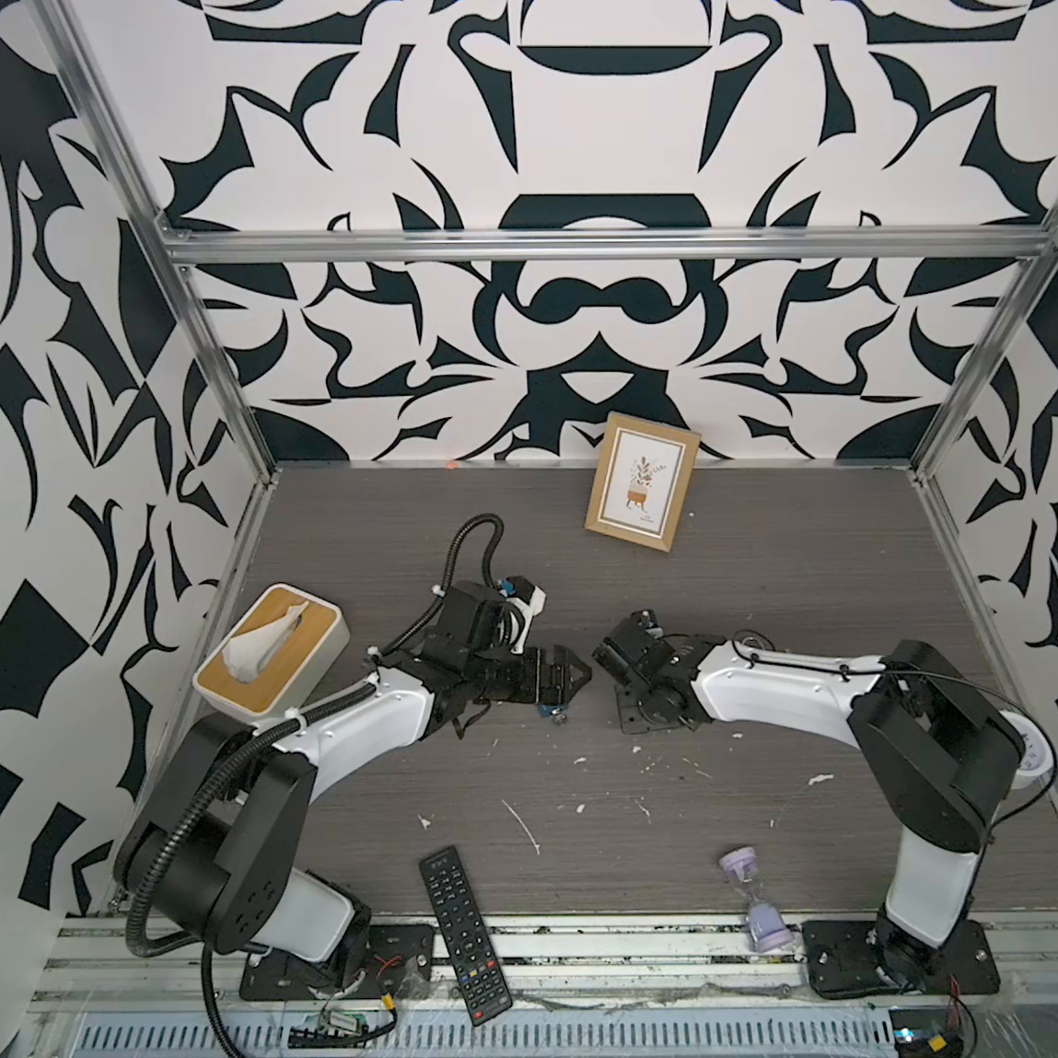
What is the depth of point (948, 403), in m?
1.178
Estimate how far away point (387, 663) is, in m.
0.655
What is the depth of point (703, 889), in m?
0.814
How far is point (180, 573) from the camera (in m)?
1.034
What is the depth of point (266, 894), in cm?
46.6
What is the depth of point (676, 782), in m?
0.889
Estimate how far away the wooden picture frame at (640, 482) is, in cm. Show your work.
Physical span ≈ 19.4 cm
Edge pixels: (625, 542), (655, 423)
Span in pixels = sqrt((655 - 625)^2 + (542 - 423)^2) = 123 px
Focal length ≈ 700 px
Depth = focal length * physical span / span in pixels = 700 * 19.4 / 123 = 110.4 cm
